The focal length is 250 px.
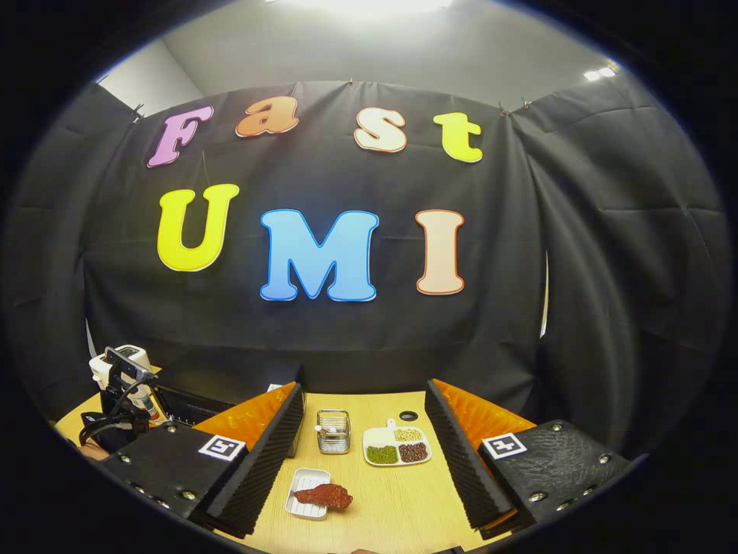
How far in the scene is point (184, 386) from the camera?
14.18 inches

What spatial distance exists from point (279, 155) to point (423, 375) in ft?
3.040

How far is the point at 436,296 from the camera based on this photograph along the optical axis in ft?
2.411

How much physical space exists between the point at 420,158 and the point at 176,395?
1009mm

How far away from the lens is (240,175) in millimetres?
636

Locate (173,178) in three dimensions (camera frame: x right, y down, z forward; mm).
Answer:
(-680, -400, 587)

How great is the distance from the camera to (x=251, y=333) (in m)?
0.658

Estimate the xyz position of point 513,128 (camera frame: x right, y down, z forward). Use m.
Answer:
(0.619, -0.719, 0.728)

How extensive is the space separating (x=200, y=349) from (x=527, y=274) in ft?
3.588

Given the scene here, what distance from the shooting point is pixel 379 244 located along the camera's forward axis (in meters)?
0.711

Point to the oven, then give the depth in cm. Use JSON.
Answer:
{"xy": [229, 376], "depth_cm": 45.8}

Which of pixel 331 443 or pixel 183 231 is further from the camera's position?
pixel 183 231

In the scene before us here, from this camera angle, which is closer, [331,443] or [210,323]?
[331,443]

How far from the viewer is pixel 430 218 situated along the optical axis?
728 mm

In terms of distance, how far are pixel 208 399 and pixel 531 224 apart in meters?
1.068

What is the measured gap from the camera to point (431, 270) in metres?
0.730

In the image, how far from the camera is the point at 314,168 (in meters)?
0.675
